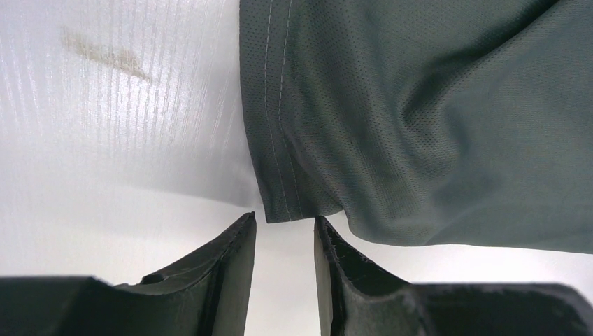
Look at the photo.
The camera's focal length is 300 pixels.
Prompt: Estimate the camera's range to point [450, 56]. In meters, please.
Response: 0.123 meters

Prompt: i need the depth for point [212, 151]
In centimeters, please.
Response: 13.8 centimeters

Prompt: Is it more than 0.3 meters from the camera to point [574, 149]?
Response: no

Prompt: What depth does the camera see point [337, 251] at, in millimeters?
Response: 96 millimeters

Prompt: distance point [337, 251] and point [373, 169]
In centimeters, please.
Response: 5.9 centimeters

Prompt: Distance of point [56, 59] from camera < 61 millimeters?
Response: no

